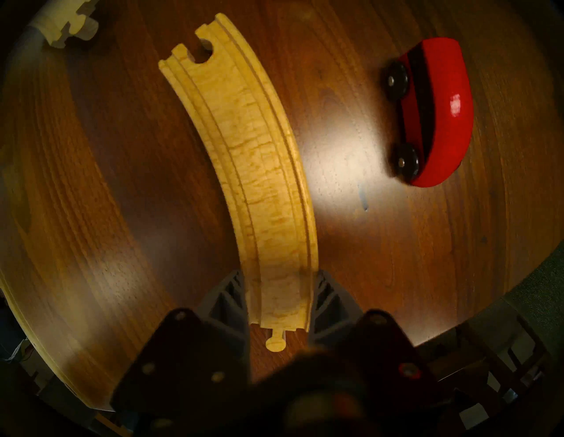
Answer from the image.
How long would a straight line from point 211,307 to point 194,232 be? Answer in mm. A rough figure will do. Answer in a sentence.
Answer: It comes to 60 millimetres.
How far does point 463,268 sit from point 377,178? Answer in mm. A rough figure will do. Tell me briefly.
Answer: Roughly 97 millimetres.
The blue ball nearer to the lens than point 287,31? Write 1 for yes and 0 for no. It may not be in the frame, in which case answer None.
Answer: None
